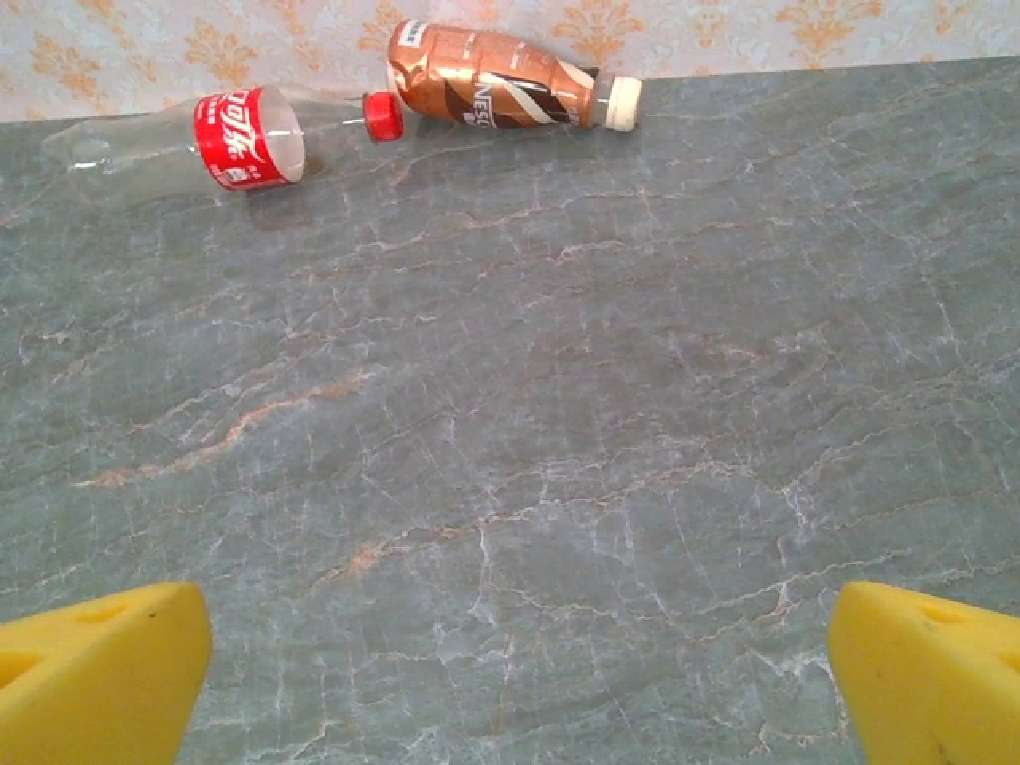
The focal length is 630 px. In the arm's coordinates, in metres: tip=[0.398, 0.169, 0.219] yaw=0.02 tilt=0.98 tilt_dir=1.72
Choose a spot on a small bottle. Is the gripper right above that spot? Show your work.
Small bottle: at (451, 72)
Spot straight below the gripper: (603, 684)
Gap right in the picture ≈ -0.068 m
Gap up in the picture ≈ 0.345 m
Picture right, in the arm's axes = (cos(yaw), sin(yaw)) = (cos(0.02), sin(0.02)) = (1.000, 0.020)
Picture up, in the arm's axes = (-sin(yaw), cos(yaw)) = (-0.020, 1.000)
Move = gap right × picture right + gap up × picture up = -0.068 × (1.000, 0.020) + 0.345 × (-0.020, 1.000) = (-0.075, 0.344) m
New position = tip + move = (0.398, 0.169) + (-0.075, 0.344) = (0.323, 0.513) m
Distance to move = √((-0.075)² + 0.344²) = 0.352 m
Lined up (within 0.02 m)? 0.352 ≥ 0.02, so no
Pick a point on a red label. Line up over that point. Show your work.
Red label: at (228, 120)
Spot straight below the gripper: (603, 684)
Gap right in the picture ≈ -0.210 m
Gap up in the picture ≈ 0.318 m
Picture right, in the arm's axes = (cos(yaw), sin(yaw)) = (cos(0.02), sin(0.02)) = (1.000, 0.020)
Picture up, in the arm's axes = (-sin(yaw), cos(yaw)) = (-0.020, 1.000)
Move = gap right × picture right + gap up × picture up = -0.210 × (1.000, 0.020) + 0.318 × (-0.020, 1.000) = (-0.216, 0.314) m
New position = tip + move = (0.398, 0.169) + (-0.216, 0.314) = (0.182, 0.483) m
Distance to move = √((-0.216)² + 0.314²) = 0.381 m
Lined up before the move (within 0.02 m)? 0.381 ≥ 0.02, so no
